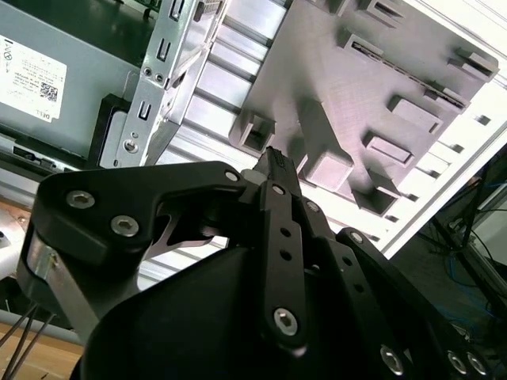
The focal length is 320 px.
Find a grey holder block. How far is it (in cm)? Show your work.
Pixel: (400, 106)
Edges: (390, 102), (439, 127)
Span in pixels = sqrt((439 - 390)**2 + (127 - 102)**2) = 55 px
Real span ~ 6.2 cm
Depth = focal length * real span / span in pixels = 320 * 6.2 / 55 = 36.1 cm
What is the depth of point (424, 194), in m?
0.408
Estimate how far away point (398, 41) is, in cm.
30.7
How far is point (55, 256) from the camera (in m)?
0.075
